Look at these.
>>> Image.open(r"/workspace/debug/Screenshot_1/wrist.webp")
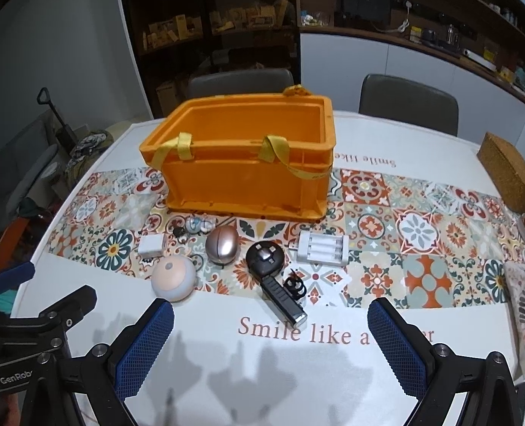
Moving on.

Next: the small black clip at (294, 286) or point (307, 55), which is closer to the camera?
small black clip at (294, 286)
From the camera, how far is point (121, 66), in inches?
48.2
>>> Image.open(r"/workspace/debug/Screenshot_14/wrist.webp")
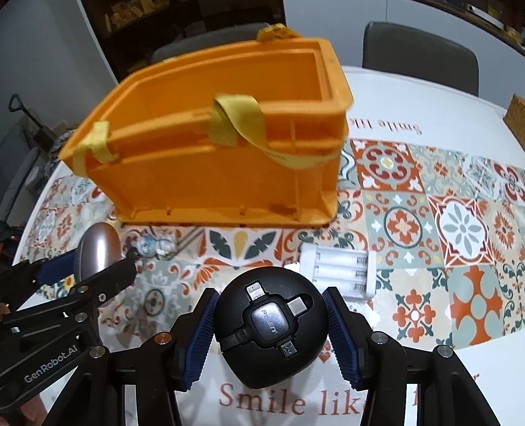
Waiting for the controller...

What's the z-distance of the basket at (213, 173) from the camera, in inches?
8.0
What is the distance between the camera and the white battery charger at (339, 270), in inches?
8.4
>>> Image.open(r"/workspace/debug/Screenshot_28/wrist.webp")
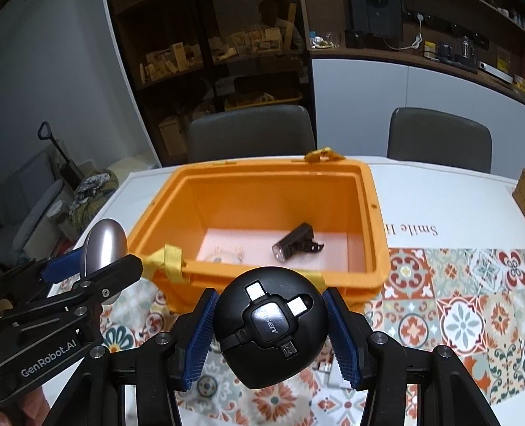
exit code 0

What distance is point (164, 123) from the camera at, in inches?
45.7
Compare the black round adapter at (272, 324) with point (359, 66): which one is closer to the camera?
black round adapter at (272, 324)
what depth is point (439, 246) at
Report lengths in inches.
13.2
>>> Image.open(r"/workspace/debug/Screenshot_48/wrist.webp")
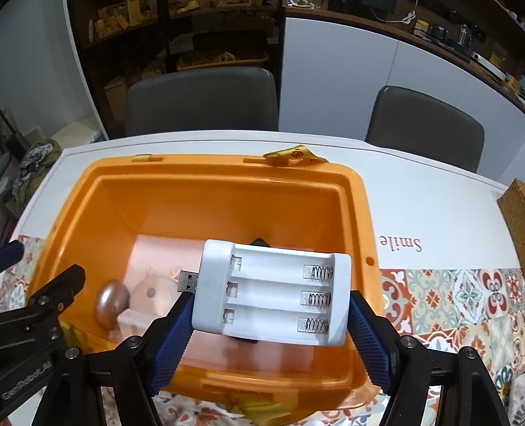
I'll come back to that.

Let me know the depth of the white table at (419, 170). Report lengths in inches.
17.2
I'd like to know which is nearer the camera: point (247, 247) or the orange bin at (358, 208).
point (247, 247)
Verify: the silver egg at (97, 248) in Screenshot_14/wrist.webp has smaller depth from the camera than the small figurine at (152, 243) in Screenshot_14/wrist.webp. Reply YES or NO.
YES.
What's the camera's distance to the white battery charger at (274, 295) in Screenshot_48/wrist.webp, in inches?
4.3
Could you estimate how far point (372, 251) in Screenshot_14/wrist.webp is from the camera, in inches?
8.1
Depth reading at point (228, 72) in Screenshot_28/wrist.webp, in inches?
50.8
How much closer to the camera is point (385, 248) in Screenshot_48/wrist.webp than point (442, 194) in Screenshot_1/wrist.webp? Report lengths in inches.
3.3
